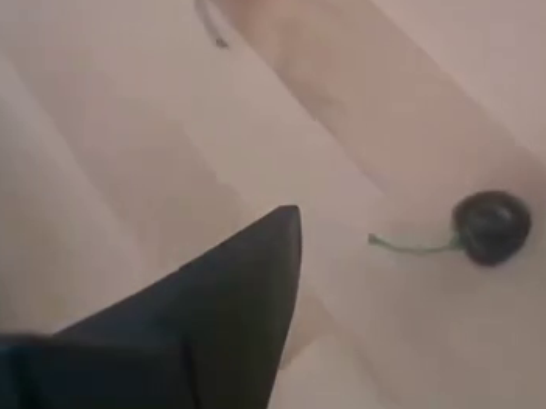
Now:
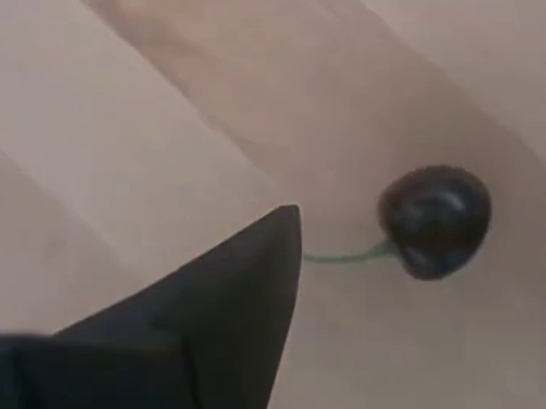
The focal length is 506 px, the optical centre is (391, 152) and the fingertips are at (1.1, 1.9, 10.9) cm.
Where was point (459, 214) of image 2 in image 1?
[507, 222]
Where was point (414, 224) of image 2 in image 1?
[476, 228]
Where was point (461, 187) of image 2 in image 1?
[510, 204]
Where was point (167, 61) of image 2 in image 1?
[318, 109]
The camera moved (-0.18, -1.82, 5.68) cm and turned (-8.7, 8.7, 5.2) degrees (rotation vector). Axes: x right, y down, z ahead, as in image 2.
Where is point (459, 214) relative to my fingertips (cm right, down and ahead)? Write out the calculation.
Same point in image 1: (507, 222)
Lens distortion: small
With the camera's turn undone = (507, 222) rotated by (8.7, -8.7, -5.2) degrees = (430, 137)
Shift in y = 137 - 214 = -77 px
Pixels from centre = 137 - 152 = -15 px
Depth = (focal length × move down - pixels from centre × move ahead) / shift = (506 × (-1.82) - (-15) × 5.68) / (-77) = (-920.92 - (-85.2)) / (-77) = -835.72 / (-77) = 10.9 cm
Right of the camera = (x - centre x) × depth / focal length = (459 - 391) × 10.9 / 506 = 1.5 cm
Down from the camera = (y - centre y) × depth / focal length = (214 - 152) × 10.9 / 506 = 1.3 cm
From the fingertips = (right, down, depth) - fingertips = (1.5, 1.3, 10.9) - (1.1, 1.9, 10.9) = (0.4, -0.6, 0.0) cm
Between the fingers? yes
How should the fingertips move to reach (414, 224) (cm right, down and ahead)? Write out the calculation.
Same point in image 1: (476, 228)
Lens distortion: small
With the camera's turn undone = (476, 228) rotated by (8.7, -8.7, -5.2) degrees = (401, 146)
Shift in y = 146 - 224 = -78 px
Pixels from centre = 146 - 152 = -6 px
Depth = (focal length × move down - pixels from centre × move ahead) / shift = (506 × (-1.82) - (-6) × 5.68) / (-78) = (-920.92 - (-34.08)) / (-78) = -886.84 / (-78) = 11.4 cm
Right of the camera = (x - centre x) × depth / focal length = (414 - 391) × 11.4 / 506 = 0.5 cm
Down from the camera = (y - centre y) × depth / focal length = (224 - 152) × 11.4 / 506 = 1.6 cm
From the fingertips = (right, down, depth) - fingertips = (0.5, 1.6, 11.4) - (1.1, 1.9, 10.9) = (-0.6, -0.3, 0.5) cm
Between the fingers? maybe
